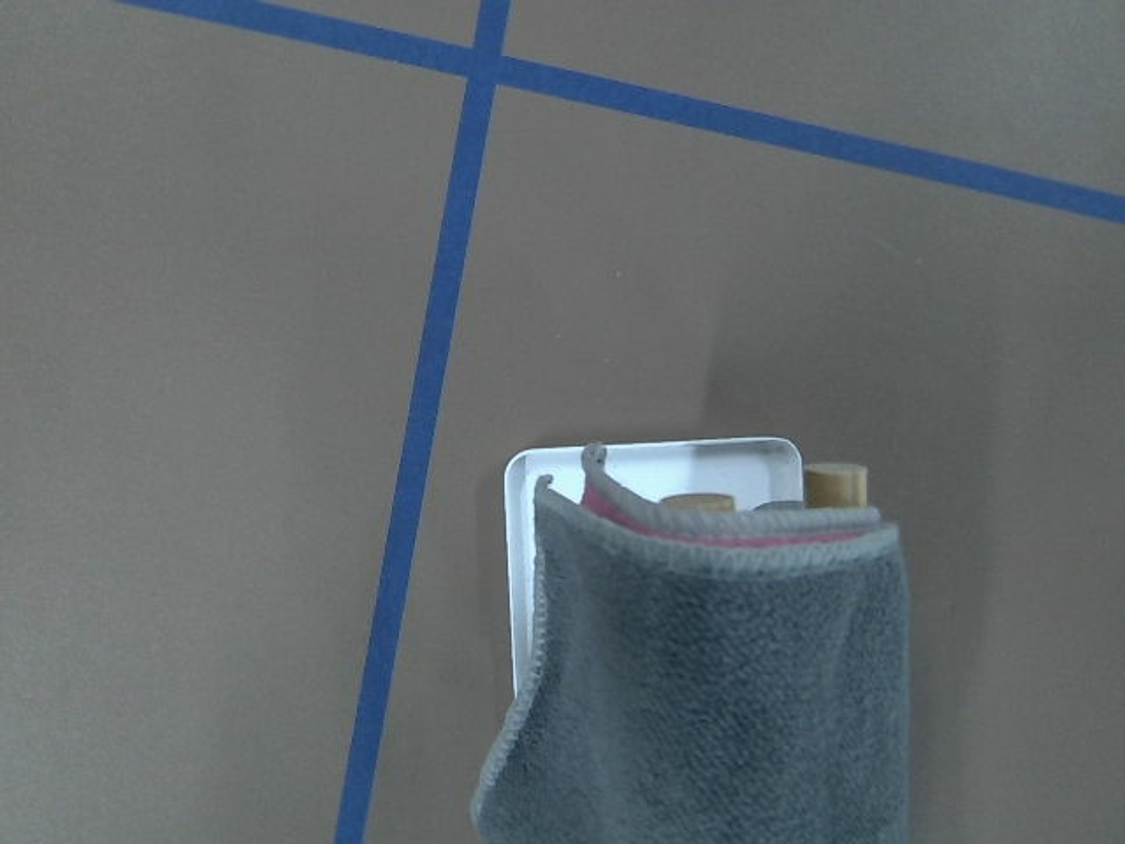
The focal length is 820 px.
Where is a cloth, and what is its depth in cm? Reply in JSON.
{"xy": [719, 686], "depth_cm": 15.8}
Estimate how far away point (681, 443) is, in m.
0.292
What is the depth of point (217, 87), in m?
0.271
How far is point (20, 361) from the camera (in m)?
0.270
